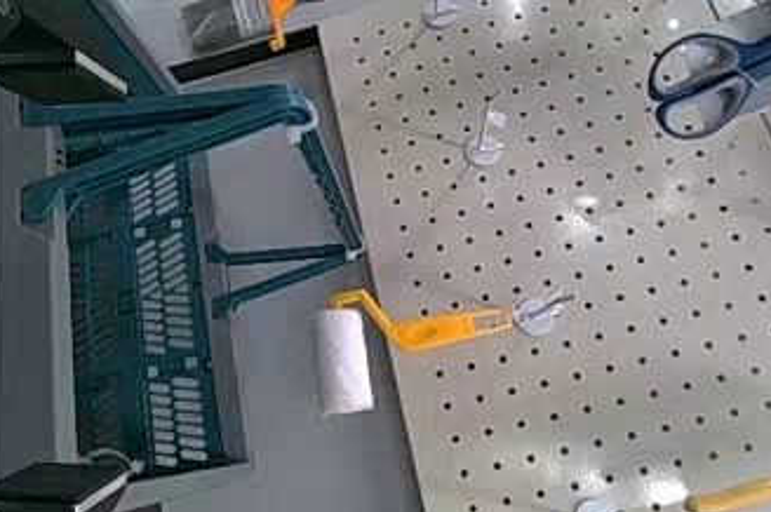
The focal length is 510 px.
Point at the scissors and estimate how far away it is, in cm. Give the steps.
Pixel: (725, 64)
Opposite edges: (720, 36), (720, 128)
Size in pixels = 128 - 36 = 92 px
Physical size ~ 6.3 cm
Depth = focal length * physical size / size in pixels = 510 * 6.3 / 92 = 34.9 cm
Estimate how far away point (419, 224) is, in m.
0.498
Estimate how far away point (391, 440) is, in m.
0.486
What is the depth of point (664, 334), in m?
0.444
